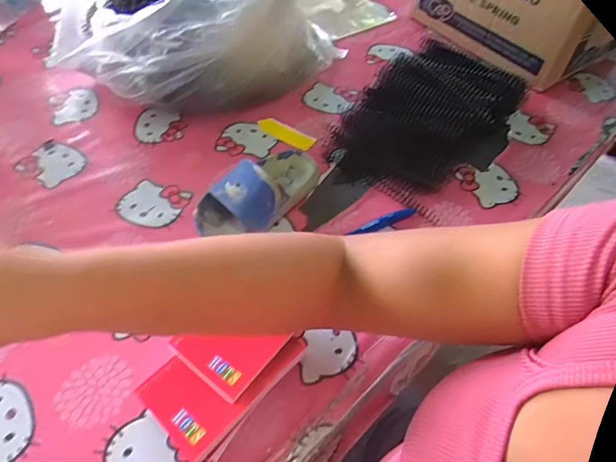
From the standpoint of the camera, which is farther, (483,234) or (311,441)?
(311,441)

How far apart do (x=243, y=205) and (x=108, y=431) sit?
0.839 ft

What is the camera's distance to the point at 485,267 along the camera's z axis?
27.1 cm

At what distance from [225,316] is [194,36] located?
17.43 inches

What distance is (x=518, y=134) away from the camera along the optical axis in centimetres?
65.2

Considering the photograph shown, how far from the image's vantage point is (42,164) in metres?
0.596

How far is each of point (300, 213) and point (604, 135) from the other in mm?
473

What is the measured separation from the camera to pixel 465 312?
0.277 m

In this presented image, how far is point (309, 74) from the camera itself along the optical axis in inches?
28.37

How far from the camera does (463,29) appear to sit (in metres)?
0.764

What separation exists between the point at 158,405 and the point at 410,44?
735 mm

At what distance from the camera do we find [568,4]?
0.629m

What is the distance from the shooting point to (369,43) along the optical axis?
785mm

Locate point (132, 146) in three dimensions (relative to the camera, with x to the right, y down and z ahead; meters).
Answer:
(-0.243, -0.117, 0.625)

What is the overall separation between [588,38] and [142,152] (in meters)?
0.665

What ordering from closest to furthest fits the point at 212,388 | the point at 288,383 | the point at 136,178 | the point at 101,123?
the point at 212,388 → the point at 288,383 → the point at 136,178 → the point at 101,123

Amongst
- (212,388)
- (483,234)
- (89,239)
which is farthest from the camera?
(89,239)

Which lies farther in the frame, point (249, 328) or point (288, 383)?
point (288, 383)

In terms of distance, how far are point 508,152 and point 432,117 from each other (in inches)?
5.28

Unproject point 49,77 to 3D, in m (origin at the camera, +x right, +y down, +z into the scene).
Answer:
(-0.409, -0.242, 0.711)

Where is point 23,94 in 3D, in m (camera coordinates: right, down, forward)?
(-0.438, -0.211, 0.694)

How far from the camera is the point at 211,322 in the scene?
274 mm
